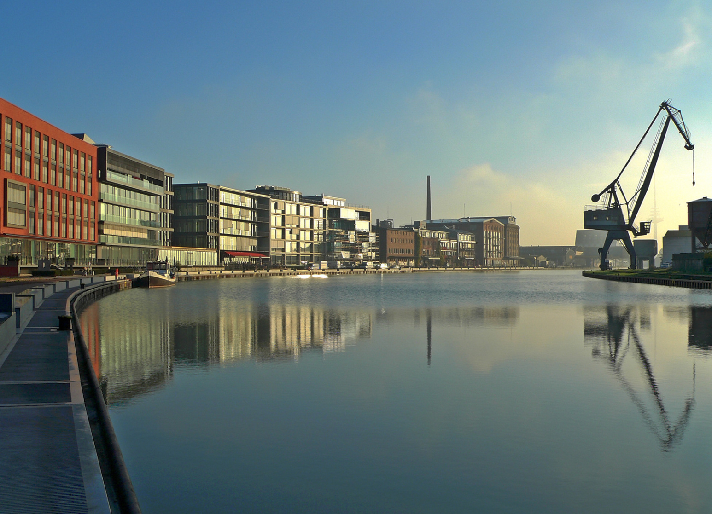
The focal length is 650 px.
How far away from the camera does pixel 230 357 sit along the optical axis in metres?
27.4

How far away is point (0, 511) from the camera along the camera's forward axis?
915 cm

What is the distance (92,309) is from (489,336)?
32.2 m

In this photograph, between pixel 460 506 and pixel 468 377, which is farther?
pixel 468 377

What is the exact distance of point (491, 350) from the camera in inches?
1172

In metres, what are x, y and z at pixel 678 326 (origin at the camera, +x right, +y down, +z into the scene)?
(20.62, 4.42, 41.56)

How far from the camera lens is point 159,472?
43.1 ft

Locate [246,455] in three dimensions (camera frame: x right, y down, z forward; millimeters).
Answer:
(-2386, 4322, 14125)

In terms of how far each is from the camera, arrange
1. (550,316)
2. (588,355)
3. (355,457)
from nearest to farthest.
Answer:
(355,457)
(588,355)
(550,316)

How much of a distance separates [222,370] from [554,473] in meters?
14.2

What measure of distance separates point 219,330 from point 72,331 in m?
8.82

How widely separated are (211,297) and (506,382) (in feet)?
175

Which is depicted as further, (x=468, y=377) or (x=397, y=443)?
(x=468, y=377)

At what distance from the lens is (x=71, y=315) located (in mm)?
37844

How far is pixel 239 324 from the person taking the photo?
4159 cm

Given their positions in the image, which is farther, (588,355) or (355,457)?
(588,355)

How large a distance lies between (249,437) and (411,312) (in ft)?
123

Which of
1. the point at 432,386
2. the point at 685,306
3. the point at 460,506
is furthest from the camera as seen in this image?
the point at 685,306

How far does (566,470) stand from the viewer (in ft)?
44.1

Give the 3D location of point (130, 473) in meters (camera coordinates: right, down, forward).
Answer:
(-4.56, 4.37, 13.14)

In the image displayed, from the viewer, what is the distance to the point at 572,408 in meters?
18.6

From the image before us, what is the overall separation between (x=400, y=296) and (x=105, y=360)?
175 feet

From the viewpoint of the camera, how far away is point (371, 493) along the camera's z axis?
1216 cm
